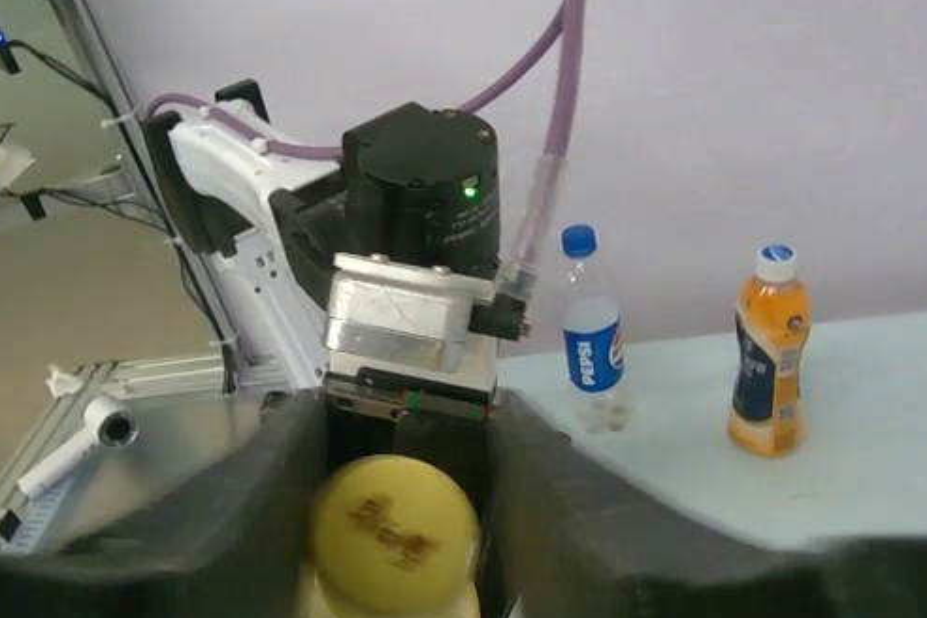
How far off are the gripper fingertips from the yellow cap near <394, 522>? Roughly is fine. 1 inch.
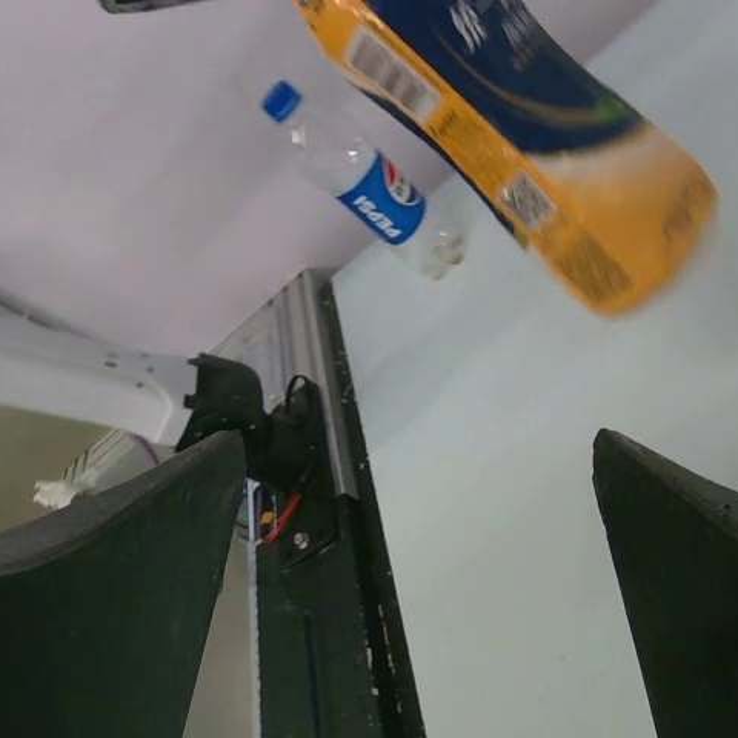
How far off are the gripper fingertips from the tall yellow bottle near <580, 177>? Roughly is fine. 5 inches.
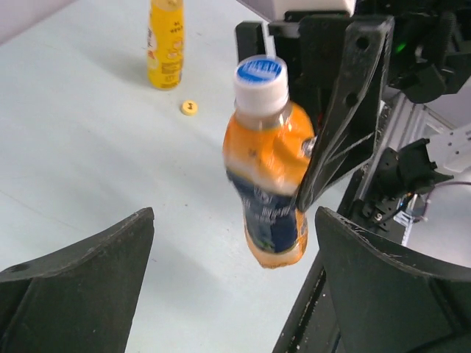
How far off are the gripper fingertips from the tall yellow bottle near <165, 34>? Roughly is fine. 16 inches.
